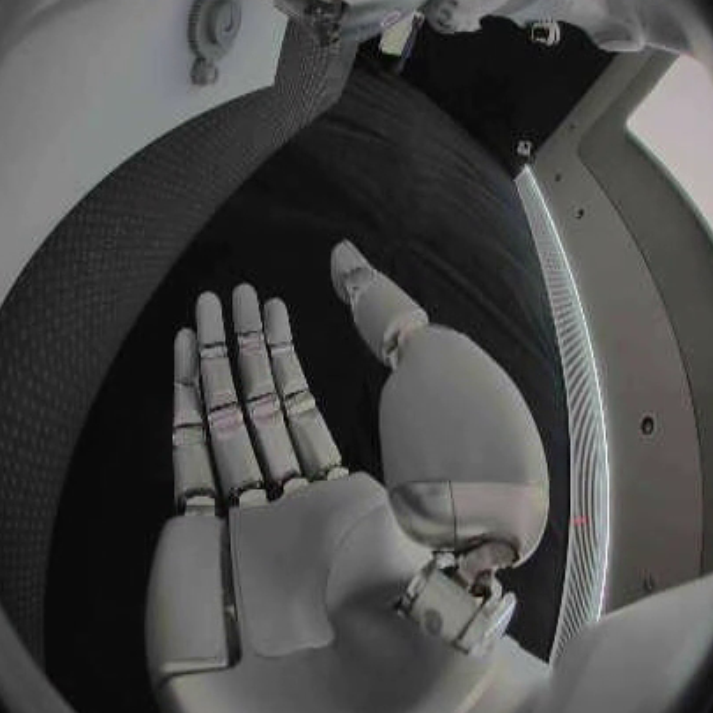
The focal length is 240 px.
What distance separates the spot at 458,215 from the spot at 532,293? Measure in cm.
My estimate is 79.2 centimeters.

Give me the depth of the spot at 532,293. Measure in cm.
Somewhere near 141.2 centimeters.

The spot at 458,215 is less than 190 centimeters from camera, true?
Yes

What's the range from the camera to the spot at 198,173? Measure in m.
Approximately 0.200 meters.

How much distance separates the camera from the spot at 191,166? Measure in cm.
The depth is 18.2 centimeters.

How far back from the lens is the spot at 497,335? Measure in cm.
It's 104.1 centimeters away.

